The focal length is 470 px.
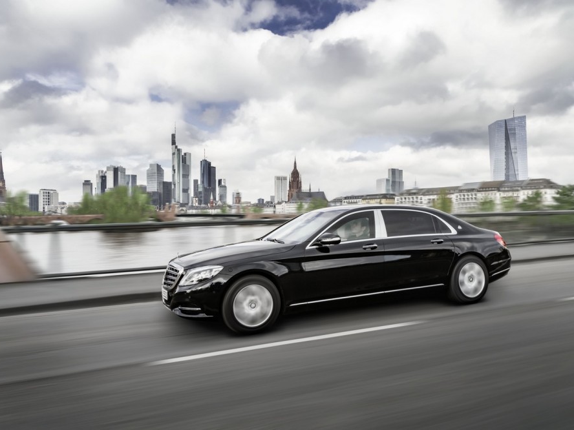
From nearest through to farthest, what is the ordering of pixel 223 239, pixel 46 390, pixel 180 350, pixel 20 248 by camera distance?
pixel 46 390 < pixel 180 350 < pixel 20 248 < pixel 223 239

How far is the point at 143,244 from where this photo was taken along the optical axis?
31.4ft

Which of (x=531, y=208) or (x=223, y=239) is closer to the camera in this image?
(x=223, y=239)

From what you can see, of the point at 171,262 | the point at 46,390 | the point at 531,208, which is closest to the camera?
the point at 46,390

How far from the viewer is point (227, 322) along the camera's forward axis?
197 inches

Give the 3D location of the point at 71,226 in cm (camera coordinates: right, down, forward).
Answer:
(-419, 22, 906)

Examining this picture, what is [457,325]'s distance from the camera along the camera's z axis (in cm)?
535

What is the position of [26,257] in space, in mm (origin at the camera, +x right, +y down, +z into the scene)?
(-4827, 799, 8647)

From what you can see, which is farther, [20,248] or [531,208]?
[531,208]

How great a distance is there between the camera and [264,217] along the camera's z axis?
436 inches

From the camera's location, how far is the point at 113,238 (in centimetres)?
937

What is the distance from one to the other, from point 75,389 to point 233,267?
194 cm

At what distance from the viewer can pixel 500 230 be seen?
45.7ft

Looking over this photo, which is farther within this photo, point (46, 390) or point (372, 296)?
point (372, 296)

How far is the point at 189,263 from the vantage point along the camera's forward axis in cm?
531

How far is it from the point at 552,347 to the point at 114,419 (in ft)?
12.8

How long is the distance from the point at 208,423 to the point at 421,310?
151 inches

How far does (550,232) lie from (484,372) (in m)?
12.9

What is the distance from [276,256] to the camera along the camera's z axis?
5356 mm

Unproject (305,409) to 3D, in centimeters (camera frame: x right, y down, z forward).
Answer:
(13, 135, 324)

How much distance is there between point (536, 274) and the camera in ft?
30.0

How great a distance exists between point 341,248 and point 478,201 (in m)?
11.7

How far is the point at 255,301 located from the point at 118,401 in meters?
1.99
